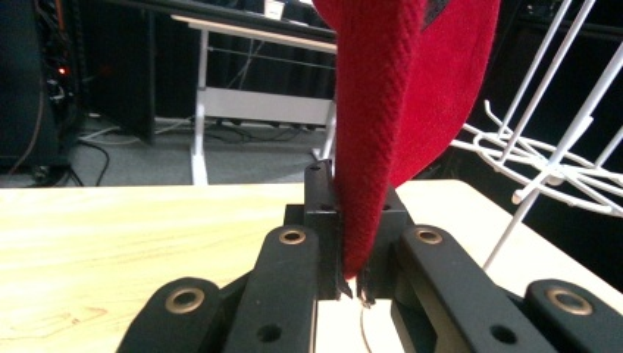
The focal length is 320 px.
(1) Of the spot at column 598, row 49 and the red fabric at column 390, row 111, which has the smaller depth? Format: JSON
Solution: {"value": "red fabric at column 390, row 111"}
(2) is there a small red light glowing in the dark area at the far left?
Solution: yes, there's a small red light glowing over there.
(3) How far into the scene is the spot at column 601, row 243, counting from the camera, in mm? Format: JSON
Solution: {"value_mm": 1049}
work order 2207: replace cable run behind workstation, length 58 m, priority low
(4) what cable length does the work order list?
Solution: the work order lists a cable length of 58 m.
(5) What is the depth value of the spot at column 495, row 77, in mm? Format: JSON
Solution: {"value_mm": 1361}
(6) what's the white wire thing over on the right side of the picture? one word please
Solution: rack
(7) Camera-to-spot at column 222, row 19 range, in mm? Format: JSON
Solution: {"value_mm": 910}
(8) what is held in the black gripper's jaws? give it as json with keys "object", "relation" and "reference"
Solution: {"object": "red fabric", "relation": "in", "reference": "gripper jaws"}
